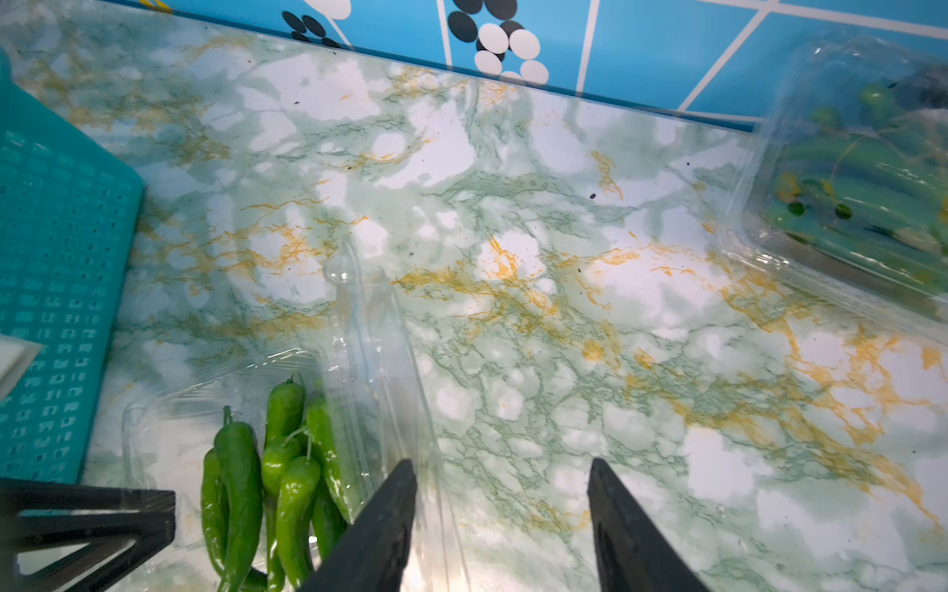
Prompt: Is the container located at (363, 364) at a distance of less than 3 inches from the tips of the gripper fingers? Yes or no?
Response: no

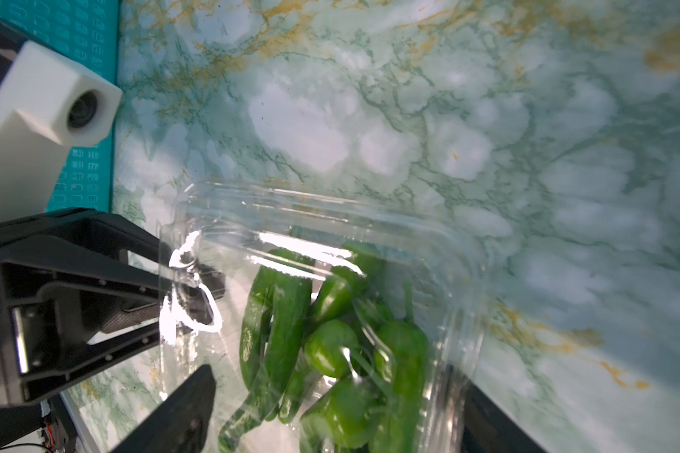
Prompt: Is the teal basket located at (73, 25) at a distance of less than 30 inches from the tips of the gripper fingers? Yes or no?
Response: yes

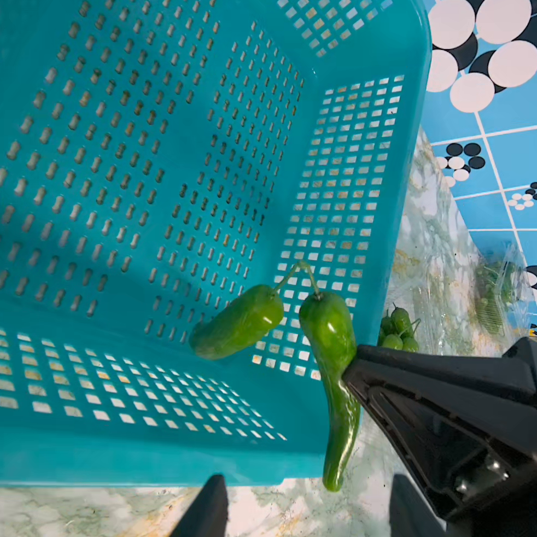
Prompt: Is the pepper located at (325, 321) at a distance of less than 5 inches from the tips of the gripper fingers? Yes or no?
Response: yes

